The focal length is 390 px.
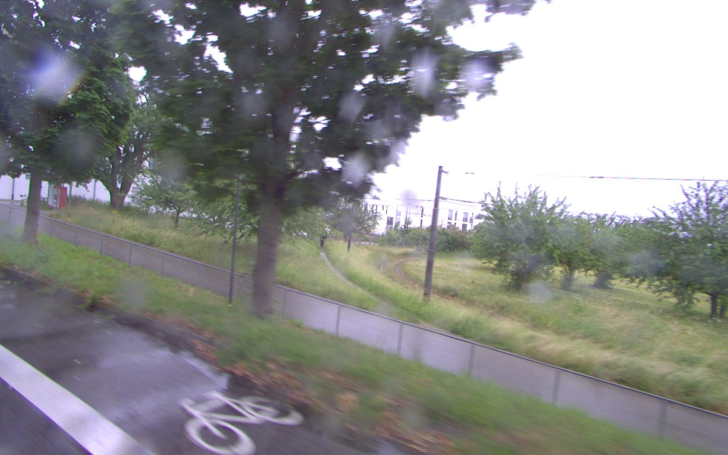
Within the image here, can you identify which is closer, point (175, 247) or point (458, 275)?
point (175, 247)

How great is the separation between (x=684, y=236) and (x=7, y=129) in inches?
1189

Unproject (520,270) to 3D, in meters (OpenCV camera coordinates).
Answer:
(10.45, 2.73, 25.95)

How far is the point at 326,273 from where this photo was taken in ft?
61.5

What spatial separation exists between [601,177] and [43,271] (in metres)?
17.0

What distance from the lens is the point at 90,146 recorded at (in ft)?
36.7

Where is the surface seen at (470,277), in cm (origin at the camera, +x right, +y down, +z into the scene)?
(930, 421, 3377)

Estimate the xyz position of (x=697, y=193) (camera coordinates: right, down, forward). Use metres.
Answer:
(18.28, -1.79, 21.46)

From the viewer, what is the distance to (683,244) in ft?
72.0

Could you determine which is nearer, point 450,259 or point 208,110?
point 208,110

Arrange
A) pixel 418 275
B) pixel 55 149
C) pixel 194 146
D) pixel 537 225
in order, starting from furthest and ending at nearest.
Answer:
1. pixel 418 275
2. pixel 537 225
3. pixel 55 149
4. pixel 194 146

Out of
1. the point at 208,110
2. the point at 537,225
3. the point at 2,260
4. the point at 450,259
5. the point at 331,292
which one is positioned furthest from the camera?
the point at 450,259

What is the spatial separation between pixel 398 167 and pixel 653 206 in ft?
81.5

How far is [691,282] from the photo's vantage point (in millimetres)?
20907

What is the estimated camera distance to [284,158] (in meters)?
6.04

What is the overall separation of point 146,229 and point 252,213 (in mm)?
21047

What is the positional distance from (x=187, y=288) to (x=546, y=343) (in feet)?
42.3

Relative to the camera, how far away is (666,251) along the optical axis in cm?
2202

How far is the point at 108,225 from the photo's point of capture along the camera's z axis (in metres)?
24.7

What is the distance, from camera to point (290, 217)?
732 centimetres

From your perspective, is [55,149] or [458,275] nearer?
[55,149]

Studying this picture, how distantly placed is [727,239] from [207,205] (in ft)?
87.3

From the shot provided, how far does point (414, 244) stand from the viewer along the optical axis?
56918 mm
